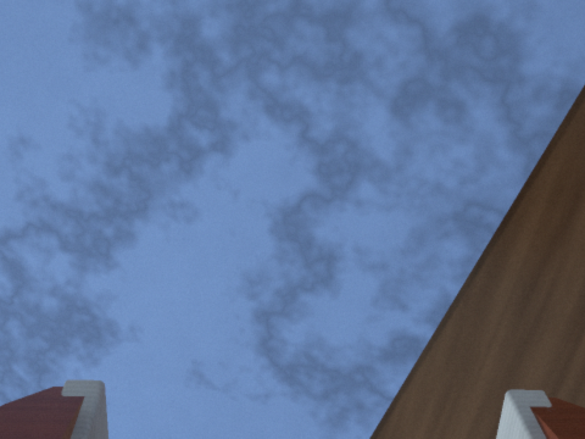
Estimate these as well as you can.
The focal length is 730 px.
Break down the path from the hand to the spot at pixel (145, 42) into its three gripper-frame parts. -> left by 3.0 centimetres, then up by 5.4 centimetres, then forward by 5.0 centimetres
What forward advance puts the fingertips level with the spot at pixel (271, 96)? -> 4.5 centimetres
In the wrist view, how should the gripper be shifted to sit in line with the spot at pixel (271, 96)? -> left by 0.5 centimetres, then up by 4.4 centimetres
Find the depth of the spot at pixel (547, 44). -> 12.8 centimetres
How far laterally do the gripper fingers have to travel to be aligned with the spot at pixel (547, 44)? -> right by 4.4 centimetres
